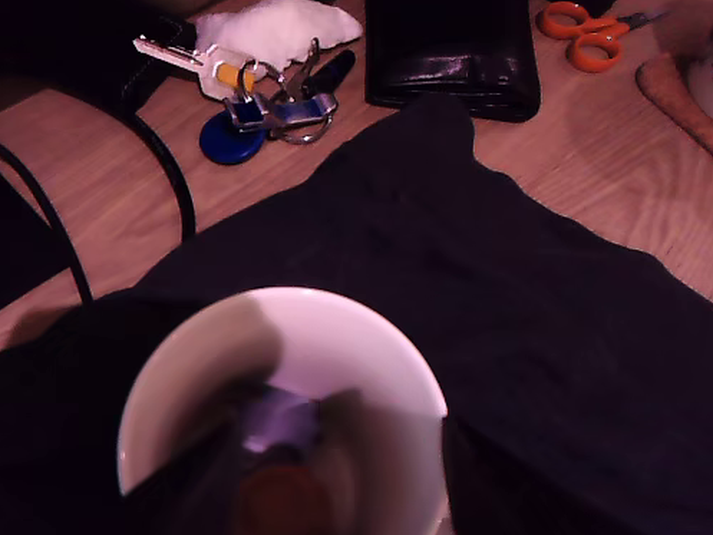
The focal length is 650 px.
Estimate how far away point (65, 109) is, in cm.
30.0
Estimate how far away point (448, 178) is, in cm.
27.9
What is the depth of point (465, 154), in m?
0.293
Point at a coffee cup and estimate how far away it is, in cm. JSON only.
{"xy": [337, 339], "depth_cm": 18.3}
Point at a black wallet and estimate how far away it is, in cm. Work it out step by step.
Pixel: (446, 29)
Opposite edges: (366, 40), (532, 40)
Span in the image = 532 - 366 = 166 px
Actual span ≈ 8.5 cm
Distance = focal length × actual span / span in the image = 650 × 8.5 / 166 = 33.3 cm
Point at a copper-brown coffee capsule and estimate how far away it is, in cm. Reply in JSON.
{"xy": [279, 517], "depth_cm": 21.6}
